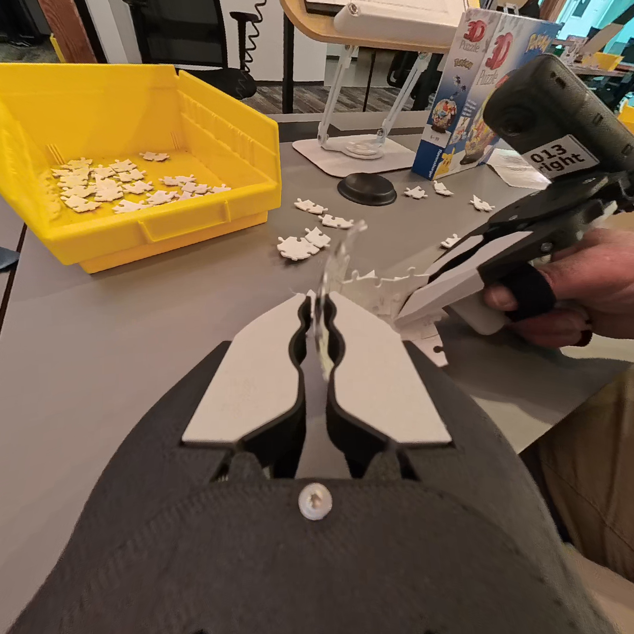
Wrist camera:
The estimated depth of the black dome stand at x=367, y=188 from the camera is 0.39 m.
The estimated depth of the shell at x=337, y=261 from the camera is 0.16 m.
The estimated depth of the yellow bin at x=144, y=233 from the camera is 0.23 m.
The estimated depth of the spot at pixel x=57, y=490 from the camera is 0.14 m.
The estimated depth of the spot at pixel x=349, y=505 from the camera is 0.05 m.
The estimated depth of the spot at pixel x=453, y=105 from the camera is 0.39 m.
